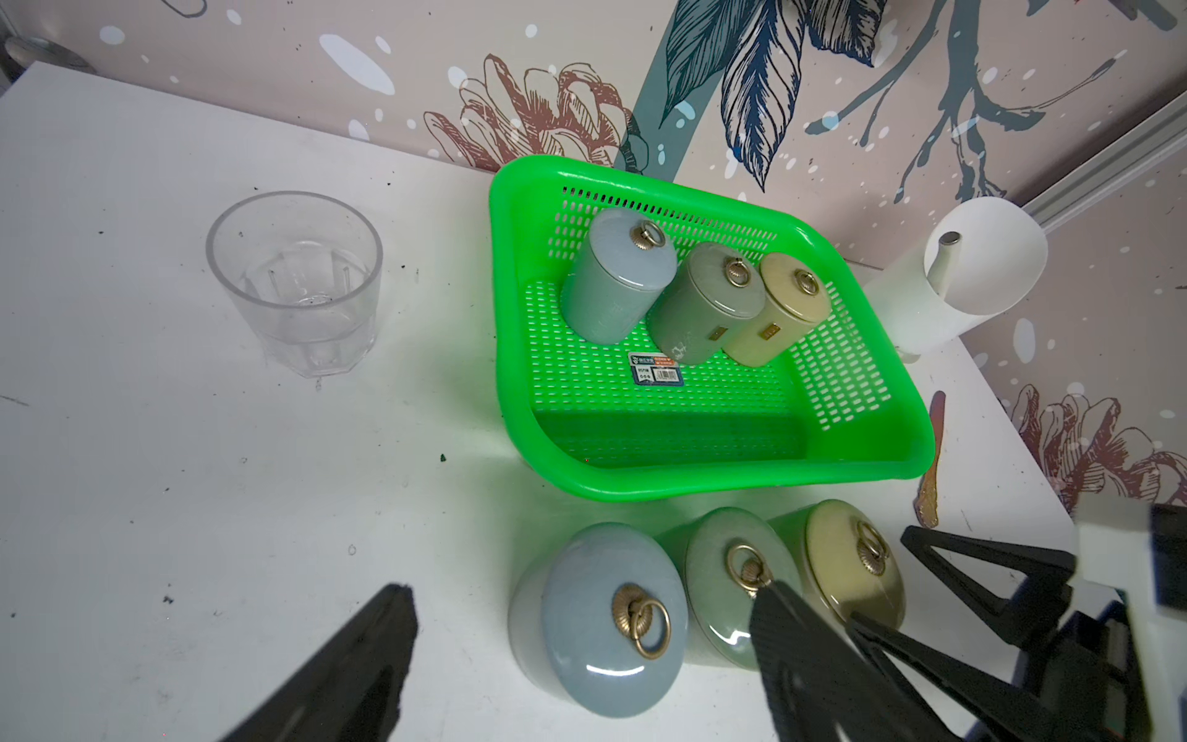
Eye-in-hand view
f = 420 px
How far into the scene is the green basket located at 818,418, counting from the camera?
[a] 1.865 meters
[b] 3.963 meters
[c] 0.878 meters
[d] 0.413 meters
d
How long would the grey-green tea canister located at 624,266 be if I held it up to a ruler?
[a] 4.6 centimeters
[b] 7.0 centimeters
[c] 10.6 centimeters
c
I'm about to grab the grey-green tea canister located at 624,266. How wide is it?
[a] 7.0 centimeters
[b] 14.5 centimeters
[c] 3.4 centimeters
a
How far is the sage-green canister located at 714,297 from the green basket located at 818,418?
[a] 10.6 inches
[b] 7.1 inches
b
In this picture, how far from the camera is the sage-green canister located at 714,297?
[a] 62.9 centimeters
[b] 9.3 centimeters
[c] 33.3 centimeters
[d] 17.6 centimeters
c
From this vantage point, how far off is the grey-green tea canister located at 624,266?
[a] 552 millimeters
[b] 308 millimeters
b
